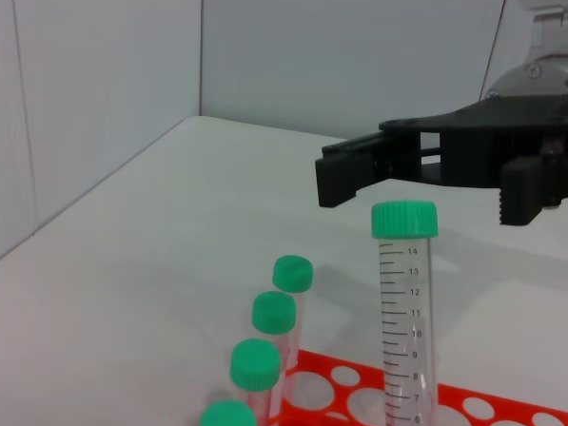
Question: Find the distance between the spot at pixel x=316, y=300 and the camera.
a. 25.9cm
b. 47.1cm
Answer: b

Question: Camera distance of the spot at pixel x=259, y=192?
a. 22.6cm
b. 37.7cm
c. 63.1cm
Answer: c

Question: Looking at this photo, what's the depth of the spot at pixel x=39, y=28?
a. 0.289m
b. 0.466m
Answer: b

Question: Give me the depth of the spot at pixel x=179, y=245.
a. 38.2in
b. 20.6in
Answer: b

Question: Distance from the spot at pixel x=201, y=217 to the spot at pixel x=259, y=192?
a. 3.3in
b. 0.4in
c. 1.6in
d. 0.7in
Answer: a

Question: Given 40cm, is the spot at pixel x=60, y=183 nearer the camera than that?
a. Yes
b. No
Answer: b

